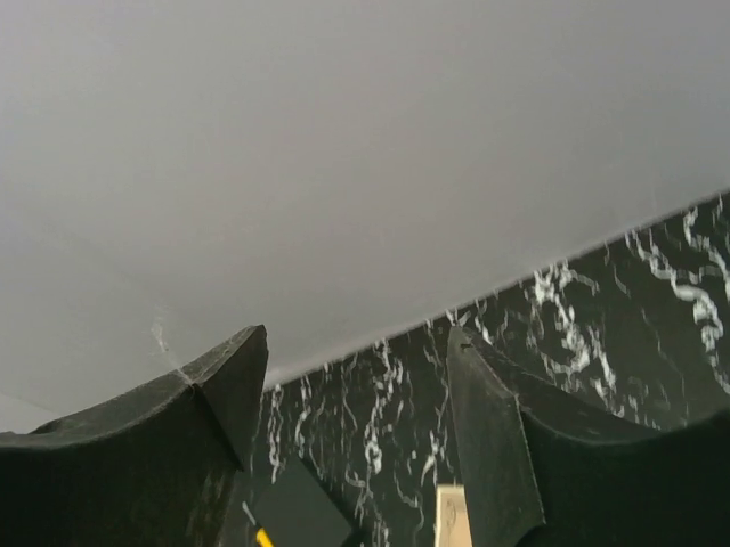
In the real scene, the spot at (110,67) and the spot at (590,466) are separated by 57.4 cm, point to point.
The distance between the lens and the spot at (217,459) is 10.3 cm.
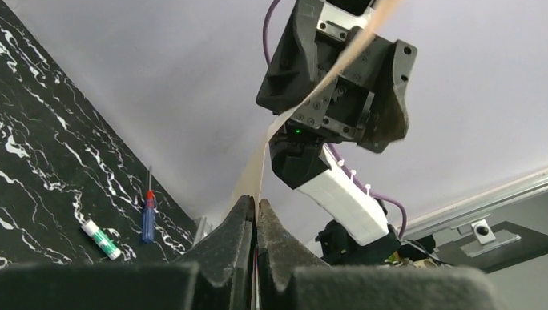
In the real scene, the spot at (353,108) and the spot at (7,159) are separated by 52.4 cm, point to point.
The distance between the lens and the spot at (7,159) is 51.2 cm.
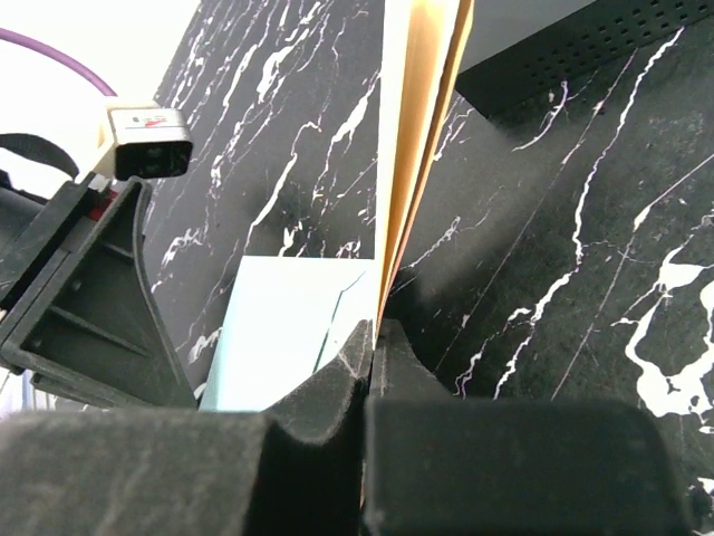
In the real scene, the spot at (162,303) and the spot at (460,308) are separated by 26.0 cm, point to point.
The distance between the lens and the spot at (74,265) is 23.3 cm.
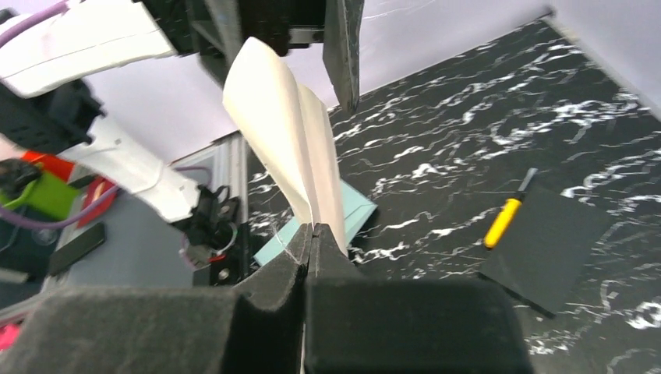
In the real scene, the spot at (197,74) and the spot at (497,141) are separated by 61.4 cm, point to point.
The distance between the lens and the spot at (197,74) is 72.2 cm.
